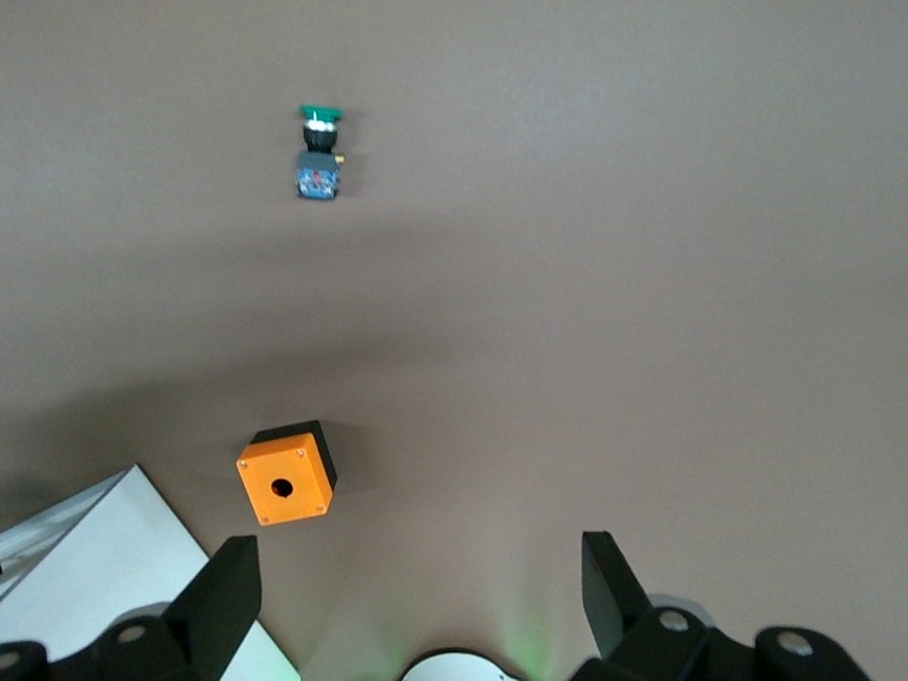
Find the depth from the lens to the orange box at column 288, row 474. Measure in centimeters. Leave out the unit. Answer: 54.1
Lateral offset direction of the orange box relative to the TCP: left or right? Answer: left
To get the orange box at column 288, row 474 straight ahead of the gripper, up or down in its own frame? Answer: down
